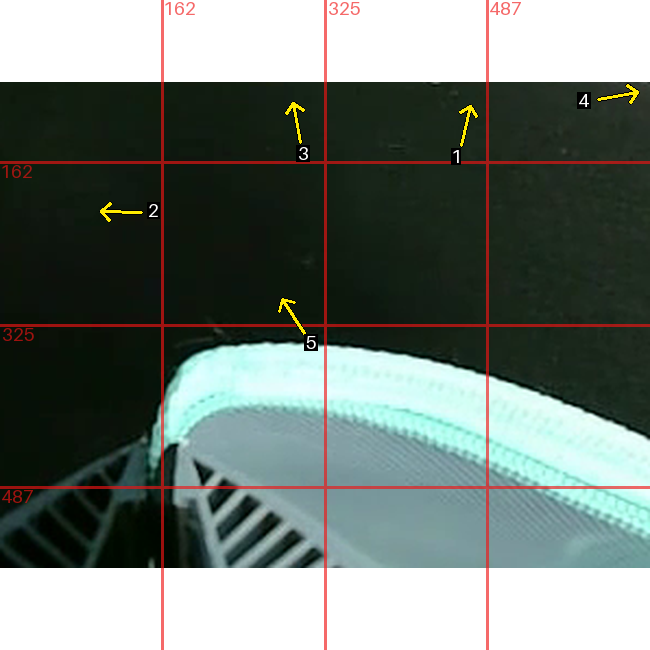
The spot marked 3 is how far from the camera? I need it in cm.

approximately 33.3 centimeters

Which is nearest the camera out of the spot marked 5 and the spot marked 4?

the spot marked 5

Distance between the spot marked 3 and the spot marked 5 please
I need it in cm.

approximately 7.0 centimeters

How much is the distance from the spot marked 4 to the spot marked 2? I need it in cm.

approximately 19.5 centimeters

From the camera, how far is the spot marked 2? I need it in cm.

approximately 30.6 centimeters

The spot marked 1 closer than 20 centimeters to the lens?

no

